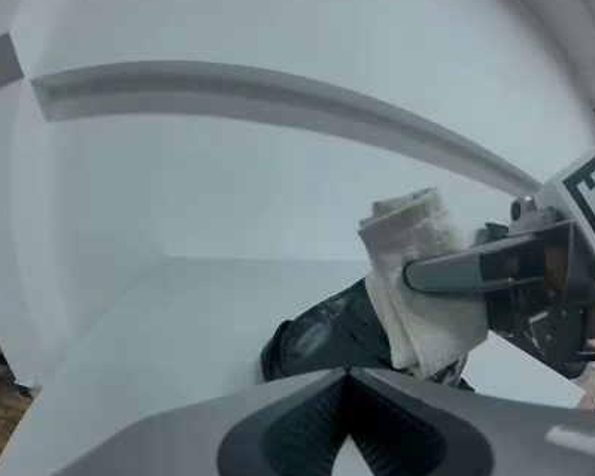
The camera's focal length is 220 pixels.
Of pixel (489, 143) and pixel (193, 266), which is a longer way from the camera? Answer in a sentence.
Between pixel (193, 266) and pixel (489, 143), the one that lies farther from the camera is pixel (489, 143).
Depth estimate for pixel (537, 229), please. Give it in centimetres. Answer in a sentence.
Pixel (537, 229) appears at a camera distance of 10.8 centimeters.
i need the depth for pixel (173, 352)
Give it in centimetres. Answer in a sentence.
The range from the camera to pixel (173, 352) is 37.9 centimeters.
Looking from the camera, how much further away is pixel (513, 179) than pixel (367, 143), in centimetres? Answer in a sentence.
The offset in depth of pixel (513, 179) relative to pixel (367, 143) is 23.0 centimeters.
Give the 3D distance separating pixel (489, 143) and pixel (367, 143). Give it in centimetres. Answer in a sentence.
The segment joining pixel (489, 143) and pixel (367, 143) has a length of 77.4 centimeters.
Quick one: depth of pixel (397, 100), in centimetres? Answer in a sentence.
Along the camera's viewing axis, pixel (397, 100) is 84.6 centimeters out.
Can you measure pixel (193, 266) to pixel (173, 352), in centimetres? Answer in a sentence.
A straight line from pixel (193, 266) to pixel (173, 352) would be 50.7 centimeters long.
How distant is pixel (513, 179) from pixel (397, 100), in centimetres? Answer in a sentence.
Pixel (397, 100) and pixel (513, 179) are 130.1 centimeters apart.
